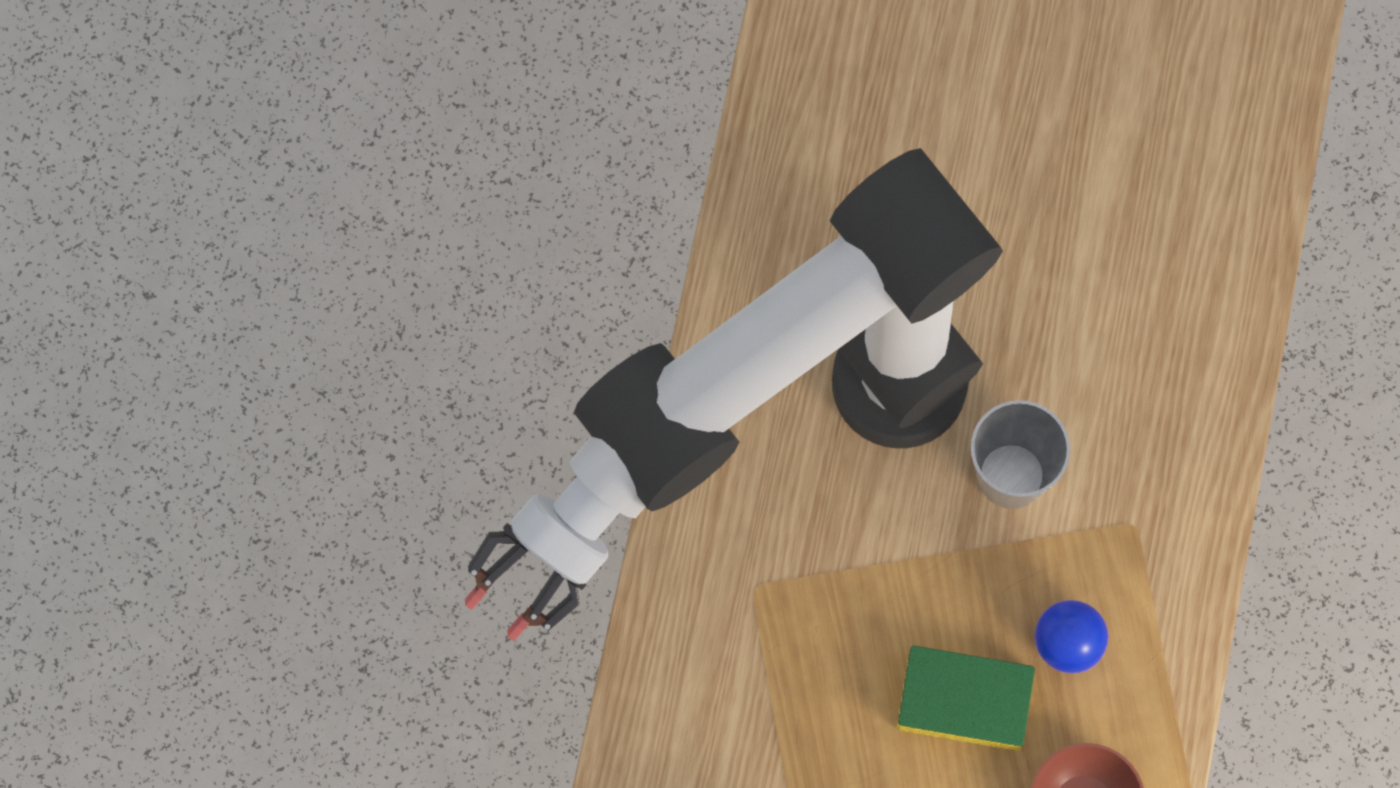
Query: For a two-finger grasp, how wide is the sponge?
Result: I'd estimate 0.08 metres.
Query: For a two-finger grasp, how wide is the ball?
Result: I'd estimate 0.06 metres.
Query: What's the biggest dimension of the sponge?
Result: Roughly 0.11 metres at its longest.
